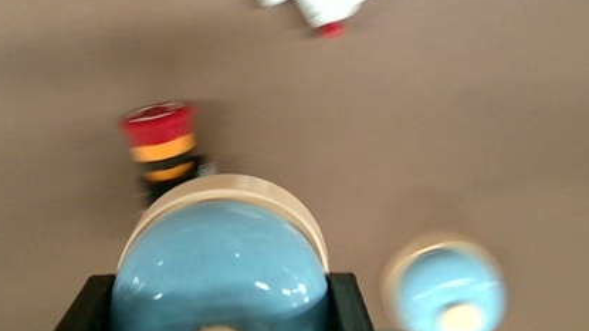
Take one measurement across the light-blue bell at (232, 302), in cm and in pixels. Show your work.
Real size ~ 5.4 cm
Endpoints: (111, 302), (328, 302)
Apparent size = 328 - 111 = 217 px
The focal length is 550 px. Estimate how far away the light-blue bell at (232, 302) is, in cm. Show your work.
Distance from the camera = focal length * real size / apparent size = 550 * 5.4 / 217 = 13.7 cm
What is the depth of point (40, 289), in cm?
34.7
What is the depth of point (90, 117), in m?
0.326
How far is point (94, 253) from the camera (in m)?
0.342
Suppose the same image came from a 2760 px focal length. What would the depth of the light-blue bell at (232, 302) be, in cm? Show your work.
Distance from the camera = focal length * real size / apparent size = 2760 * 5.4 / 217 = 68.7 cm
